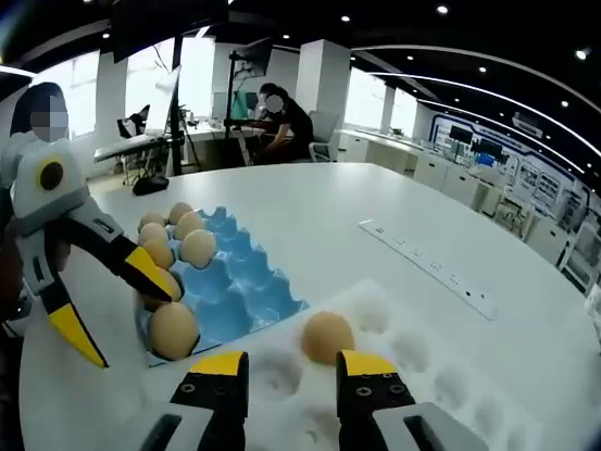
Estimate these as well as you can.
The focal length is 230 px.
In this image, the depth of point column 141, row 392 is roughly 11.1 cm.
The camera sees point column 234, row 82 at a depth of 163.2 cm.
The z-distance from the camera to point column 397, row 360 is 14.5 cm.
